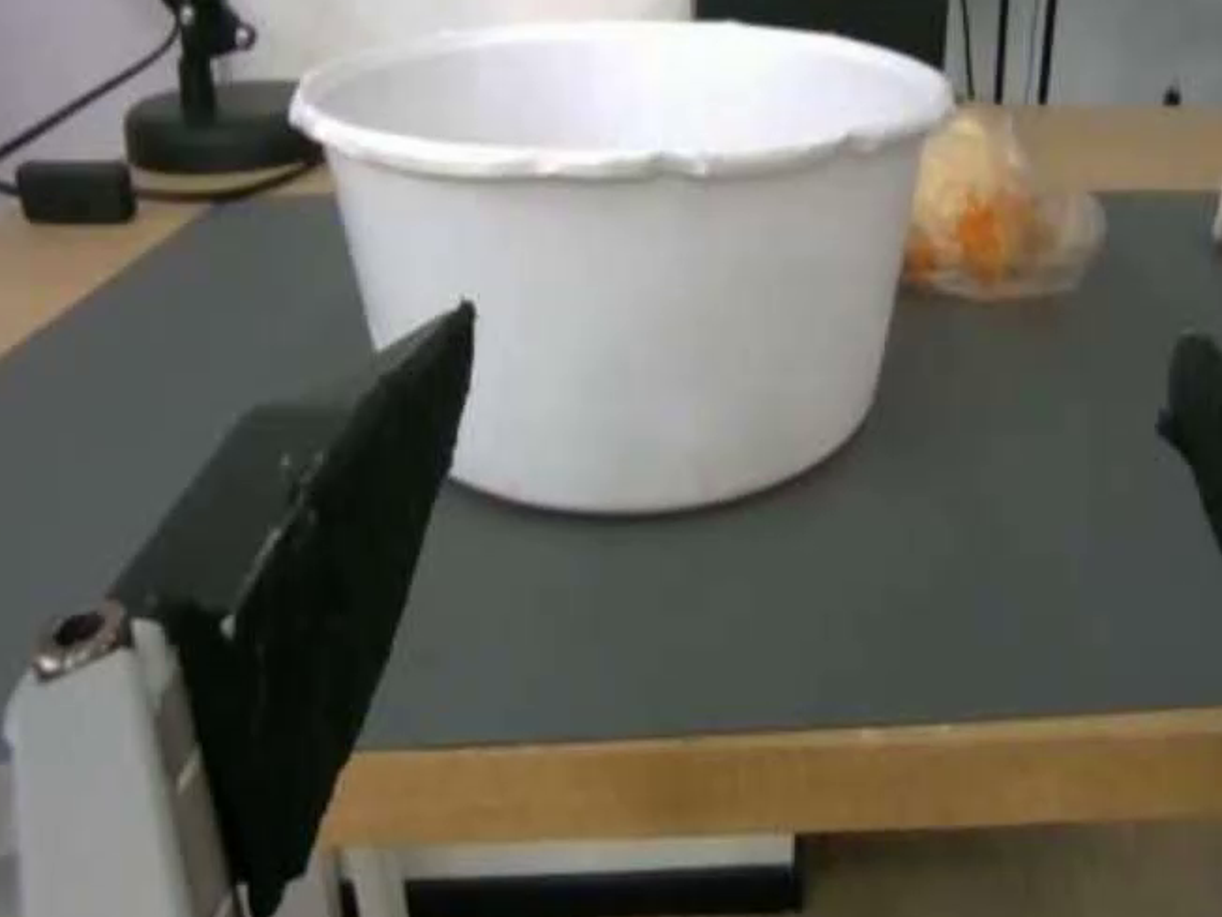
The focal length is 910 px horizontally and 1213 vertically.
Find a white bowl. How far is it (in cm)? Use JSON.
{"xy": [666, 207], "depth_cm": 24.1}
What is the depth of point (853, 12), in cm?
69.9
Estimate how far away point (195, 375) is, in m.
0.356
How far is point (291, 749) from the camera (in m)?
0.085
